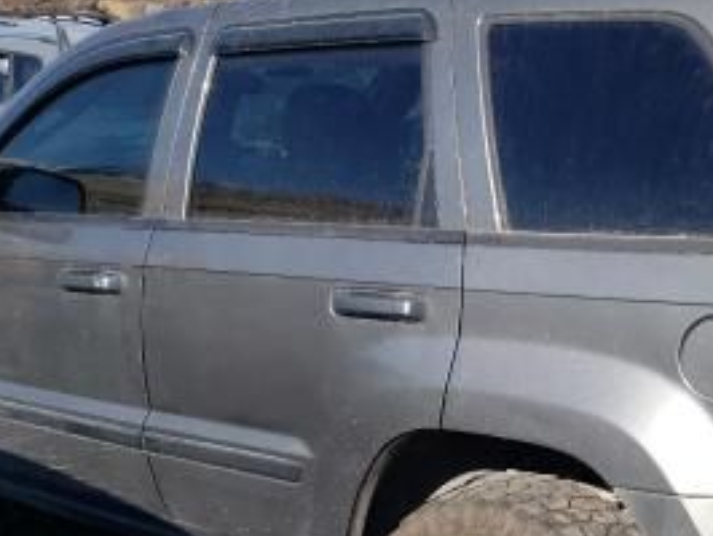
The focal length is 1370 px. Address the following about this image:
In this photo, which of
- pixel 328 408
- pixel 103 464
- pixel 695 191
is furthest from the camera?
pixel 103 464

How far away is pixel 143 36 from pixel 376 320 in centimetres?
129

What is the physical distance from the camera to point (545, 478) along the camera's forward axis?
2.93 m

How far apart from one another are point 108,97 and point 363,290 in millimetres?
1276

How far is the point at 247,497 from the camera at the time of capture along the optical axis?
3.45 m

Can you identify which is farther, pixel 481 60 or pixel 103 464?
pixel 103 464

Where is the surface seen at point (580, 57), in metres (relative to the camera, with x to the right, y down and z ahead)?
(0.48, -0.45, 2.94)

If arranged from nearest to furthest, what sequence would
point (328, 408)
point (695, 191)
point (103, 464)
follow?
point (695, 191) → point (328, 408) → point (103, 464)

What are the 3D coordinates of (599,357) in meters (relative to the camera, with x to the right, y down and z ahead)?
(0.48, 0.18, 2.70)

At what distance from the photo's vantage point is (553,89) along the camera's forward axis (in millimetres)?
2969

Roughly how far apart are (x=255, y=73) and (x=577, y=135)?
104 cm

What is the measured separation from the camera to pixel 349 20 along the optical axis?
3.40 m

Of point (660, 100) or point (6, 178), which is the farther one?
point (6, 178)

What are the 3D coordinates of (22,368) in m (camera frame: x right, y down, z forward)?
(-0.97, 0.30, 4.12)

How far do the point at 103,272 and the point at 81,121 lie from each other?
0.56m

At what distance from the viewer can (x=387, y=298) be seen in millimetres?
3072

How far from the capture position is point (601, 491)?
284 cm

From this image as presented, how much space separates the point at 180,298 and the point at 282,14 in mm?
761

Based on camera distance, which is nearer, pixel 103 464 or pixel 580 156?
pixel 580 156

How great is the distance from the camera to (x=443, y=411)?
2.94 meters

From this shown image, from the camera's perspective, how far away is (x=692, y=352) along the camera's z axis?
2572 millimetres

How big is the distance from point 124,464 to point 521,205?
1.46 metres

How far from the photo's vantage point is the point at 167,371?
3.62 metres
